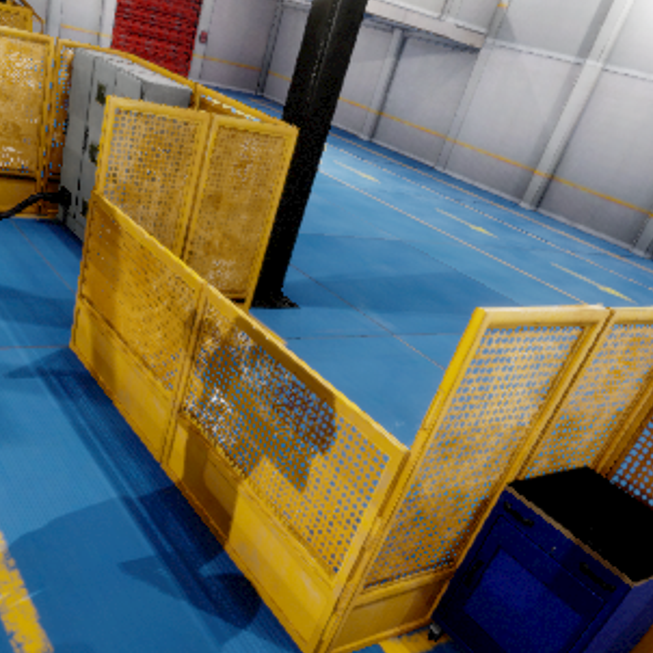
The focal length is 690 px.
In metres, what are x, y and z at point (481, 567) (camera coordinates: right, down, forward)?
(0.89, 1.43, 4.09)

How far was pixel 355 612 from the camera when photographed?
3.84 m

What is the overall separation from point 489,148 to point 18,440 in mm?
22588

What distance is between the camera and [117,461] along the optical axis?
16.4 feet

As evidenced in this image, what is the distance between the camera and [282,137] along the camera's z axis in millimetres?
7293

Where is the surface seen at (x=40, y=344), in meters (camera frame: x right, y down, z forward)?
(-2.74, 0.18, 6.31)

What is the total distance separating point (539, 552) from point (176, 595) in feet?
6.84

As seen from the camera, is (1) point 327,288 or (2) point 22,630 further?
(1) point 327,288

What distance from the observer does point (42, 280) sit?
772 cm

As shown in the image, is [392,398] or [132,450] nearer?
[132,450]

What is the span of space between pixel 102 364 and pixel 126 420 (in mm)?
673

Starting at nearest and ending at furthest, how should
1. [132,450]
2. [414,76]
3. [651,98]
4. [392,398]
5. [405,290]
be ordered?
[132,450] → [392,398] → [405,290] → [651,98] → [414,76]

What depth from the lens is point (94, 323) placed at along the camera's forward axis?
6.01 meters

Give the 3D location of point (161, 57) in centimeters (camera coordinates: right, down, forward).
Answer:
(-728, -1117, 3099)

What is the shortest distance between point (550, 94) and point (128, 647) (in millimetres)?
23200

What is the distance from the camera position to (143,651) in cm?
348

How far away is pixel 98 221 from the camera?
5.94 meters

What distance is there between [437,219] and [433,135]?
33.1ft

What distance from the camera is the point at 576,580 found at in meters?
3.68

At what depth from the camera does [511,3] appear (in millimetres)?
24888

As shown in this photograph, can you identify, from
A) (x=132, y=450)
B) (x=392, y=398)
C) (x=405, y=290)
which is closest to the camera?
(x=132, y=450)

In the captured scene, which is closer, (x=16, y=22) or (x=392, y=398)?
(x=392, y=398)

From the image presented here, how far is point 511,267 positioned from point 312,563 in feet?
40.7
